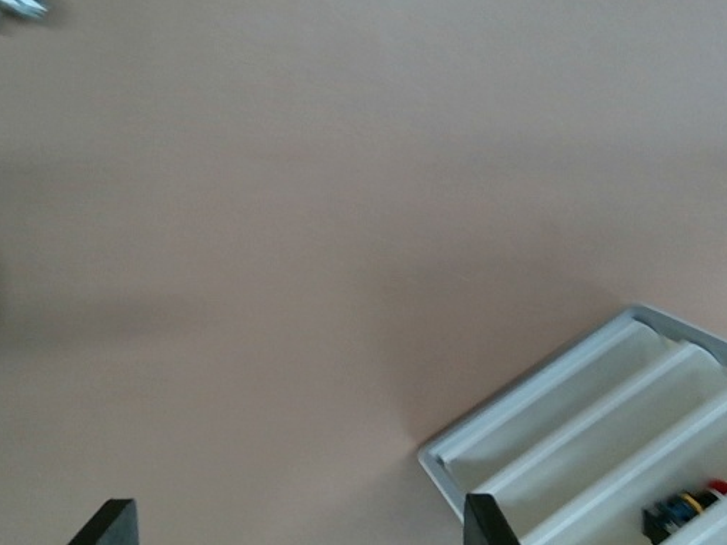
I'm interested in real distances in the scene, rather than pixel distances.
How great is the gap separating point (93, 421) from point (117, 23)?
0.300m

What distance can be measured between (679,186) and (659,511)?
30.7cm

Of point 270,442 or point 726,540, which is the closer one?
point 726,540

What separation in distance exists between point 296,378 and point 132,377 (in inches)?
5.43

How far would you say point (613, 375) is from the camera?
1.839 ft

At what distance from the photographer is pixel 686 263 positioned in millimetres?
599

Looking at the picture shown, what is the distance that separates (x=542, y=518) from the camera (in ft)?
1.593

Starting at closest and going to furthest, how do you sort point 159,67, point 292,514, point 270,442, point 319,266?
1. point 159,67
2. point 319,266
3. point 270,442
4. point 292,514

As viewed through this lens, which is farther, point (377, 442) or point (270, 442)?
point (377, 442)

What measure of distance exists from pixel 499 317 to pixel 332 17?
1.003 ft

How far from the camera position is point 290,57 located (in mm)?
398

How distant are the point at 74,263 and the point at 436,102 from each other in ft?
0.986

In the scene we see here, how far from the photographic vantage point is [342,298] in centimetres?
47.6

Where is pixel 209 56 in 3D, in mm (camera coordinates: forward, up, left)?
(380, 148, 106)

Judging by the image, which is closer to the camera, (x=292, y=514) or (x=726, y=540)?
(x=726, y=540)

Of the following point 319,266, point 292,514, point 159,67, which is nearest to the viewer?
point 159,67

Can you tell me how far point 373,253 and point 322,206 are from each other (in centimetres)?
6.2

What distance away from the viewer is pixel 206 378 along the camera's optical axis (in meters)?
0.458

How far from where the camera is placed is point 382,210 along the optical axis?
1.514ft

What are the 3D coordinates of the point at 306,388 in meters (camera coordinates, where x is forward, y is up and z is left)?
(0.494, -0.105, 0.052)

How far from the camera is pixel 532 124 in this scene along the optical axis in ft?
1.580

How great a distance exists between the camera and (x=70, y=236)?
38.6 centimetres

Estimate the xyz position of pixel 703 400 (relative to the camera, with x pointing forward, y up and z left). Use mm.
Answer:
(514, -118, -312)
